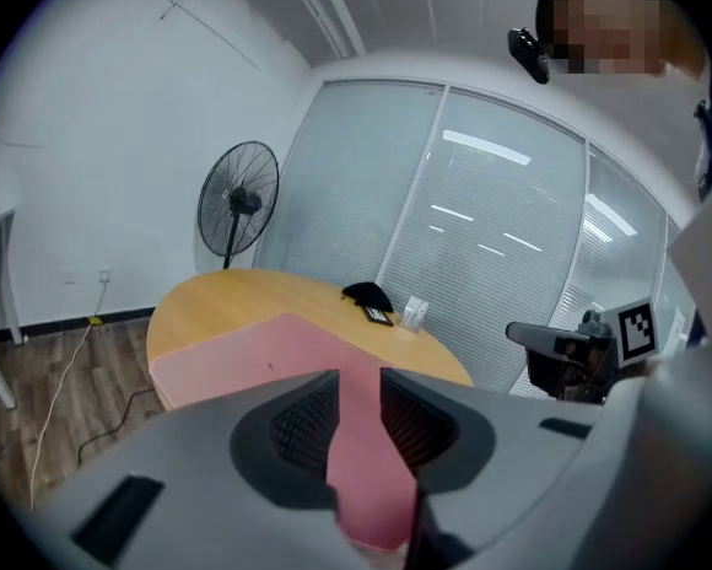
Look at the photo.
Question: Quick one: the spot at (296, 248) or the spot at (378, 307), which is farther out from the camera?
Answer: spot at (296, 248)

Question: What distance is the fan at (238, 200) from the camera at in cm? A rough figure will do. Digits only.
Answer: 96

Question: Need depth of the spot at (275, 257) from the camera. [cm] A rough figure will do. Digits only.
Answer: 134

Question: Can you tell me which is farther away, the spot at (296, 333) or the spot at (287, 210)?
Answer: spot at (287, 210)

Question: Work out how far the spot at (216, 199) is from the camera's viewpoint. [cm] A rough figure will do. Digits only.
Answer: 92

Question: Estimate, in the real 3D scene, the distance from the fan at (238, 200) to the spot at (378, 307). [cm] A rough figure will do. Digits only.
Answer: 103

